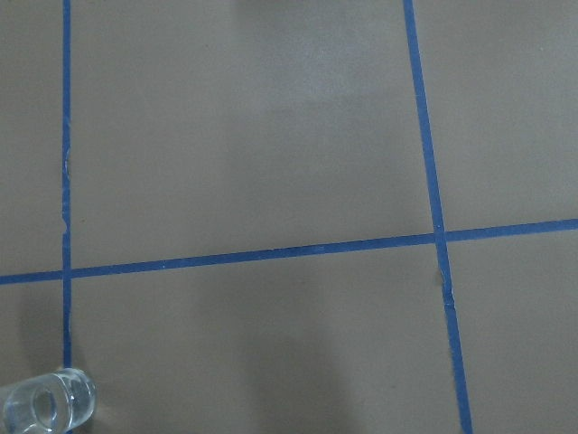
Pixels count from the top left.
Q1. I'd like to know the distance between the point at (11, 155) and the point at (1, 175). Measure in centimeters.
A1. It comes to 2.7cm.

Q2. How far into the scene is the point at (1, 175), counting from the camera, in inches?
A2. 19.3in from the camera.

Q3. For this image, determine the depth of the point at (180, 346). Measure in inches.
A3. I'd say 17.2in.

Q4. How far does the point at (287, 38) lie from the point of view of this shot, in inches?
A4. Approximately 18.3in.

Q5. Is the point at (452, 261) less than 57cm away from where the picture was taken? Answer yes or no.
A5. Yes.

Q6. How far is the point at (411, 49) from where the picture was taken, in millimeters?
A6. Roughly 446mm.

